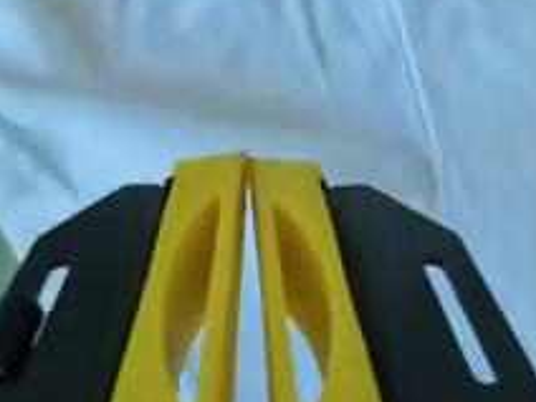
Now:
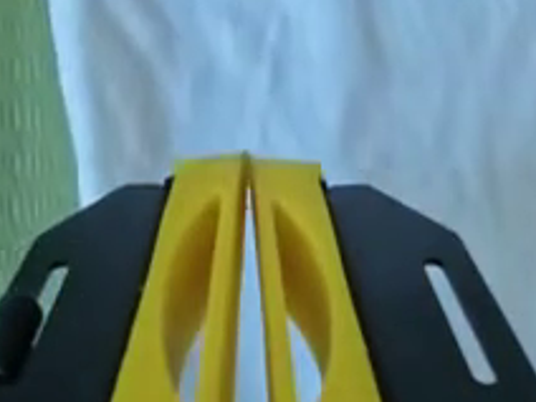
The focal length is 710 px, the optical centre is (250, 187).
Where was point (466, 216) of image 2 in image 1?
out of view
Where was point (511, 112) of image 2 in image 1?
out of view
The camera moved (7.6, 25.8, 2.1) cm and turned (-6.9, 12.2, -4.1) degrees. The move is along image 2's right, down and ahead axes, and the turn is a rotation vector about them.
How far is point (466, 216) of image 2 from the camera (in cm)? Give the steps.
Same point in image 1: out of view, so can't triangulate
Estimated depth ≈ 28.0 cm
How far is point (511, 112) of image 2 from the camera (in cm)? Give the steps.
Same point in image 1: out of view, so can't triangulate
Estimated depth ≈ 30.4 cm
